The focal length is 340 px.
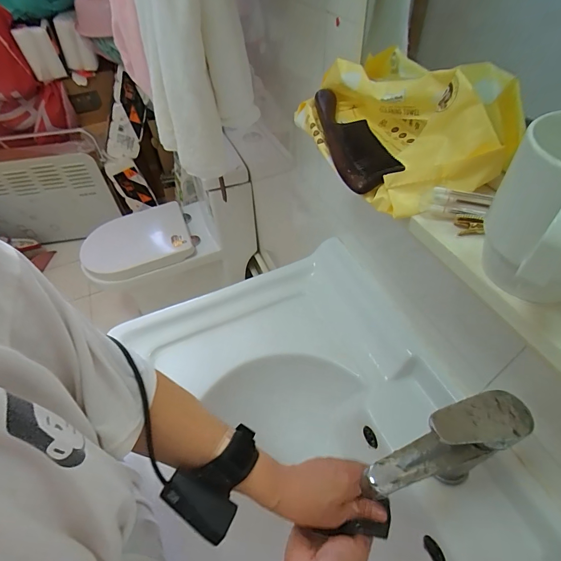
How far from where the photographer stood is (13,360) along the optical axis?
0.652 ft

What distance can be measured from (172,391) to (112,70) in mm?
1726

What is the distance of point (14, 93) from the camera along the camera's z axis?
59.56 inches

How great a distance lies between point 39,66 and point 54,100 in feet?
0.448

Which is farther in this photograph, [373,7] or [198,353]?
[373,7]

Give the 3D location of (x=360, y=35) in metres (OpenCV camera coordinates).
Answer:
(0.109, -0.333, 0.461)

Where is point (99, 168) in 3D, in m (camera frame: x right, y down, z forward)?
(-0.861, -0.530, 1.613)

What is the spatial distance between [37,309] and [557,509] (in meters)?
0.532

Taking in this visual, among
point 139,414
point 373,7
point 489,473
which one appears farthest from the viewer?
point 373,7

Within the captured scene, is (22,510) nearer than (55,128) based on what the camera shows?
Yes

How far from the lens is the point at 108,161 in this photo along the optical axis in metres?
1.597

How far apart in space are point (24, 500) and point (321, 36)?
26.19 inches

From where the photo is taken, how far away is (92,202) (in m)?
1.703

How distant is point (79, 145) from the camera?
61.60 inches

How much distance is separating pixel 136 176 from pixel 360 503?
173.6 cm

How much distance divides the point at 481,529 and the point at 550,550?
6.2 cm

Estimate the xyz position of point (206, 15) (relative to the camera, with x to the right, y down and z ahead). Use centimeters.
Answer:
(-10.5, -37.6, 48.1)

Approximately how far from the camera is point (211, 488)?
32.2 centimetres

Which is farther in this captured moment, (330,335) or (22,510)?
(330,335)

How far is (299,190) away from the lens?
1211mm

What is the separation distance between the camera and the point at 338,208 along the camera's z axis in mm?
1252

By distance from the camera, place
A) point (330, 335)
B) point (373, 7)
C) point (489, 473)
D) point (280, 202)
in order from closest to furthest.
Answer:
point (489, 473) → point (330, 335) → point (373, 7) → point (280, 202)

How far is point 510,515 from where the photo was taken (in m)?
0.383
